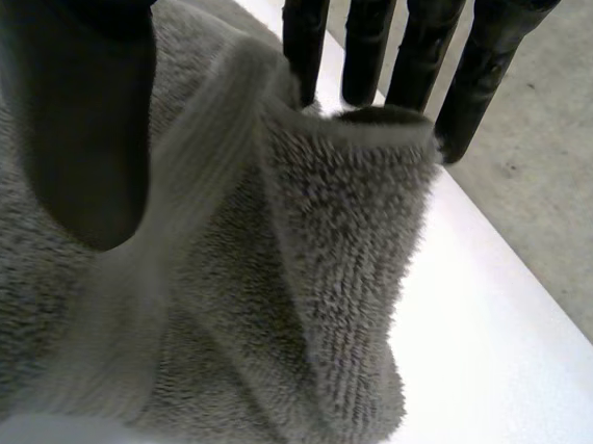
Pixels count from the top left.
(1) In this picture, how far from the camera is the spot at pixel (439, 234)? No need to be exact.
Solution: The scene depth at the spot at pixel (439, 234) is 54 centimetres.
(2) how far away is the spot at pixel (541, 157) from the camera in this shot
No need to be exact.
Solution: The spot at pixel (541, 157) is at a depth of 58 centimetres.
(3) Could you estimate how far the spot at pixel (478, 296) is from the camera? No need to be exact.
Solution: The estimated depth of the spot at pixel (478, 296) from the camera is 51 centimetres.
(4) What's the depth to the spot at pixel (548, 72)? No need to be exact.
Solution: In this image, the depth of the spot at pixel (548, 72) is roughly 55 centimetres.
